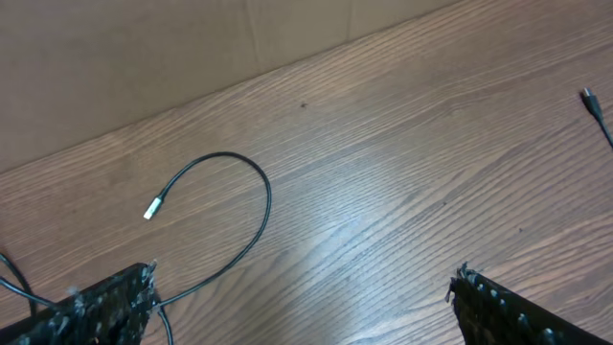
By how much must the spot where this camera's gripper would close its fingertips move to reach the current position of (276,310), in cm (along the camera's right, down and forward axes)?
(-3.6, 12.8, 27.0)

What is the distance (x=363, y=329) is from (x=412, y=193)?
0.18 m

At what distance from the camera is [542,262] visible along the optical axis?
1.233 ft

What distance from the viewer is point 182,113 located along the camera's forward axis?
1.496ft

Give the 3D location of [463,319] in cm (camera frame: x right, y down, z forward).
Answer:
(4.6, 4.3, 9.0)

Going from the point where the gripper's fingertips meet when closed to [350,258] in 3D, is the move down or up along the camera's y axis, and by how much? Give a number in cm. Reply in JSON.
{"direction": "down", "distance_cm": 7.1}

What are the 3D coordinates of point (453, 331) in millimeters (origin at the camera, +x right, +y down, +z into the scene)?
(167, 181, 353)

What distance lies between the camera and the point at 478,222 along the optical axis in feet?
1.29

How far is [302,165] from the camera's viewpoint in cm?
42.5

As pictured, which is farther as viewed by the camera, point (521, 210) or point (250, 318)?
point (521, 210)

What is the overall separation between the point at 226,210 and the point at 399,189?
0.23 metres

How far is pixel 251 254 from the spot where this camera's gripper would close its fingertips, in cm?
30.7

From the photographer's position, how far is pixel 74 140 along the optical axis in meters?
0.43

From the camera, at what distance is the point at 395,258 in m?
0.38

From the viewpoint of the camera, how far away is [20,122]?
37.4cm

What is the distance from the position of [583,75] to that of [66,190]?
764 mm

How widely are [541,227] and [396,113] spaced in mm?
236

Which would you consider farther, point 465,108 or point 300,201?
point 465,108

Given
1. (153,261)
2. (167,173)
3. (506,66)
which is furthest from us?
(506,66)

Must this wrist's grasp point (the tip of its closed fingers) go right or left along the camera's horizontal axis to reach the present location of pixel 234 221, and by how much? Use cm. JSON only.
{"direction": "left", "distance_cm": 9.4}

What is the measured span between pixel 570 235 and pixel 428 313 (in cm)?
20.9

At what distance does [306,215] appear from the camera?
402 millimetres

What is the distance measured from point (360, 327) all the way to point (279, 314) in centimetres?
9.5

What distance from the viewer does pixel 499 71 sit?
46.9cm

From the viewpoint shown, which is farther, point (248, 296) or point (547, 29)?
point (547, 29)

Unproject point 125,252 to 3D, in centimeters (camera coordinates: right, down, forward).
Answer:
(-23.0, 10.0, 39.1)

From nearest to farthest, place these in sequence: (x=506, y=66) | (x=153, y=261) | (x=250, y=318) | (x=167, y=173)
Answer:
(x=250, y=318)
(x=153, y=261)
(x=167, y=173)
(x=506, y=66)
